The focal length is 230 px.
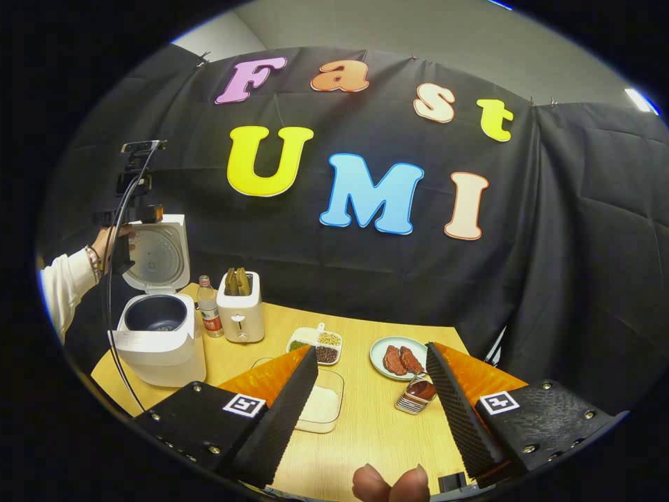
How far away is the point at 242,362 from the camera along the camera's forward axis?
19.89 inches

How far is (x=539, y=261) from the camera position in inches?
23.65

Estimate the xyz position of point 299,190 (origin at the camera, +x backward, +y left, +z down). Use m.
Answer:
(-0.758, 0.128, -0.237)

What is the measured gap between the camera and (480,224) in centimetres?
75.9

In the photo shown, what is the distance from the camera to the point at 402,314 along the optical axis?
2.859ft

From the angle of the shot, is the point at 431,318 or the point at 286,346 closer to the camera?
the point at 286,346

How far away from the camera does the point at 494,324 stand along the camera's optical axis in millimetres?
751

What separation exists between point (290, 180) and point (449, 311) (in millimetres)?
879

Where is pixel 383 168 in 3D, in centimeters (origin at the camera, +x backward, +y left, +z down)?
(-73.3, -16.4, -33.2)

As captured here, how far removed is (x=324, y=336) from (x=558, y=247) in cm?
94.4

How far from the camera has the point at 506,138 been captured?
2.170ft

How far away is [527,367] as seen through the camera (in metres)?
0.527

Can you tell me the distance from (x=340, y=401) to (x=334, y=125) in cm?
94.3

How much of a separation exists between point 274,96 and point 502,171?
100.5 cm

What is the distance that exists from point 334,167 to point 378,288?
0.537 meters

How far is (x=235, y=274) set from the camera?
0.630 meters

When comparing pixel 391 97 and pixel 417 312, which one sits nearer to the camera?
pixel 391 97

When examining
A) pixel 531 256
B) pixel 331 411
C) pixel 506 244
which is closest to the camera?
pixel 331 411

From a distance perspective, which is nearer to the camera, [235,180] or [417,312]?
[235,180]

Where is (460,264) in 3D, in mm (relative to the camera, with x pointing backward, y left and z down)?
(-803, -505, 61)

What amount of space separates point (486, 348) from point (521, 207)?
77.2 centimetres

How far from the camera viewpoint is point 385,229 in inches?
31.02

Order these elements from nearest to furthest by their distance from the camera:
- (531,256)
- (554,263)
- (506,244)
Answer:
(554,263) < (531,256) < (506,244)
